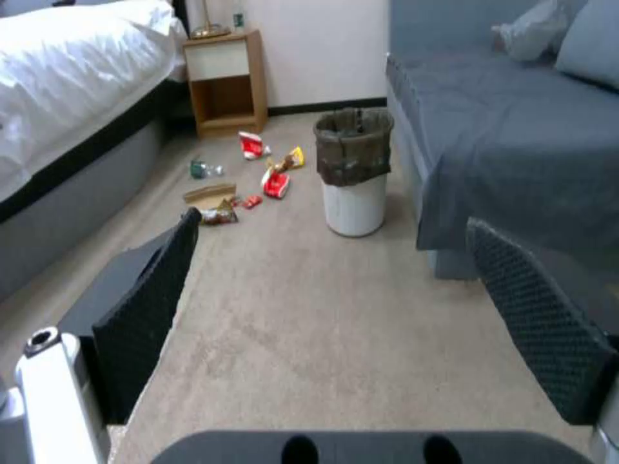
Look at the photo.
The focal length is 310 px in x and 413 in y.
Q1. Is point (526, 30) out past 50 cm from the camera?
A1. Yes

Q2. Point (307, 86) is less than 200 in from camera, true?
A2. Yes

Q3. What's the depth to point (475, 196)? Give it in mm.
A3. 694 mm from the camera.

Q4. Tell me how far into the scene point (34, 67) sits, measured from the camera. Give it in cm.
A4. Its depth is about 96.1 cm.

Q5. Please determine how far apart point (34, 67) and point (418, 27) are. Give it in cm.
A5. My estimate is 172.9 cm.

